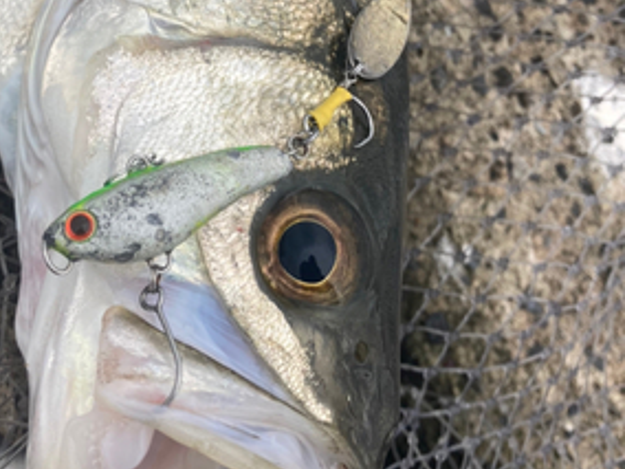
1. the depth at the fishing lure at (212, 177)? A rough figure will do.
32 cm from the camera.
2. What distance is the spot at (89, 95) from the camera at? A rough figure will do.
35 cm from the camera.
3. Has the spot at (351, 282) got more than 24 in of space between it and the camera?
No
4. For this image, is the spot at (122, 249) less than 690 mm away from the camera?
Yes
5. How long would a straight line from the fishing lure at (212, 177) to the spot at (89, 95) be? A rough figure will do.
It comes to 5 cm.
